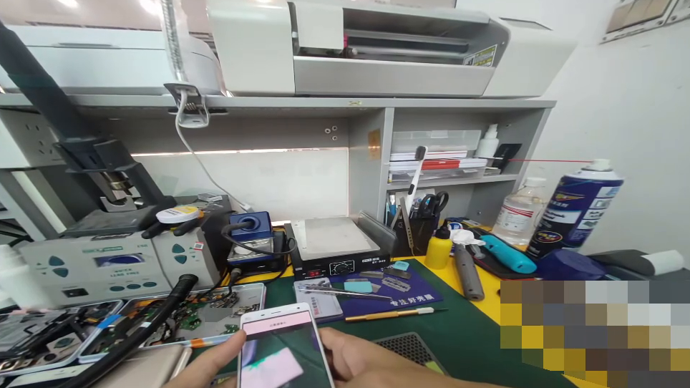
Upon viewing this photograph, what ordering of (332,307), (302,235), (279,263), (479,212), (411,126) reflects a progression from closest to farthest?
(332,307) < (279,263) < (302,235) < (411,126) < (479,212)

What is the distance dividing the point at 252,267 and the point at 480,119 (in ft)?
1.947

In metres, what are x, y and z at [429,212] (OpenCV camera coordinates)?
(0.140, 0.044, 0.389)

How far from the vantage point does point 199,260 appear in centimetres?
28.6

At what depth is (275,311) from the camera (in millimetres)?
208

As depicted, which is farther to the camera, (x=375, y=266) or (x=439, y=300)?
(x=375, y=266)

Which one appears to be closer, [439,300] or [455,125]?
[439,300]

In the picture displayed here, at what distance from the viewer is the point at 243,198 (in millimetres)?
536

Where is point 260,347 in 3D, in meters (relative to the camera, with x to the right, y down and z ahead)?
(-0.071, 0.172, 0.170)

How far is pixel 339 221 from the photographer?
48.9 centimetres

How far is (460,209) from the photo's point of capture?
63.6 centimetres

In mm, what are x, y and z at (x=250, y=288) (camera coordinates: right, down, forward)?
(-141, 186, 312)

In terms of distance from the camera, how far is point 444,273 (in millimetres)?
372

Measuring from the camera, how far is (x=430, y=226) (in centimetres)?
42.4

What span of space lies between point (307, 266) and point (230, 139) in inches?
14.87

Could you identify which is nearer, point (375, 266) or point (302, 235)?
point (375, 266)

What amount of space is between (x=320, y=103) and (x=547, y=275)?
1.566ft

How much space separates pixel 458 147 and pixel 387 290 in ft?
1.174

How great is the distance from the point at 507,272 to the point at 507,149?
1.093 feet

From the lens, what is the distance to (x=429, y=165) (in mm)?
427

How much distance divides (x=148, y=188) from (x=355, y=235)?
0.338m

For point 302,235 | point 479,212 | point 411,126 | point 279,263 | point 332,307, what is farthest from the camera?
point 479,212

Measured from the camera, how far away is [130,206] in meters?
0.308
